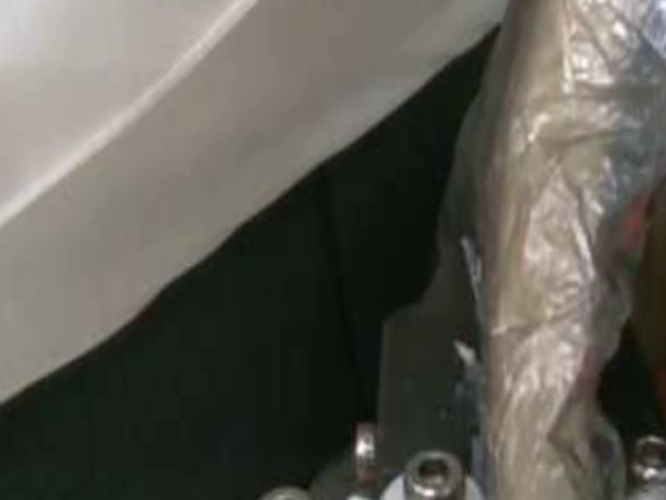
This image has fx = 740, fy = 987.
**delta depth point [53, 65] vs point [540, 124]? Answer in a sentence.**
How much farther point [53, 65] is than point [540, 124] from the camera: 0.021 metres.

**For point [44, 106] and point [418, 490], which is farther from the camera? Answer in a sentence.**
Of the pair point [44, 106] and point [418, 490], the one farther out is point [44, 106].

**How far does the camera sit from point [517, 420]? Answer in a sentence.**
The z-distance from the camera to point [517, 420] is 0.081 metres.

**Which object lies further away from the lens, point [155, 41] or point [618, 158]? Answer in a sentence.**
Of point [155, 41] and point [618, 158], the more remote from the camera is point [155, 41].

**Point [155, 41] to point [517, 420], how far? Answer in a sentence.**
The actual distance between point [155, 41] and point [517, 420] is close to 0.068 metres.

